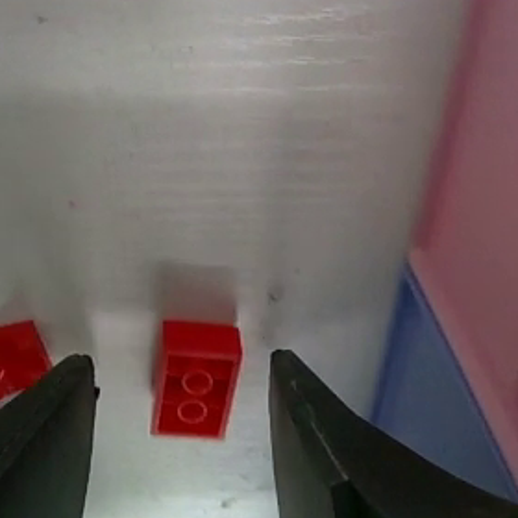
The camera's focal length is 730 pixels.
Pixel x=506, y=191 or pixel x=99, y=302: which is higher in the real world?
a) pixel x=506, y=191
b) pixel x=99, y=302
a
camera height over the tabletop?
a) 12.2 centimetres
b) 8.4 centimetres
a
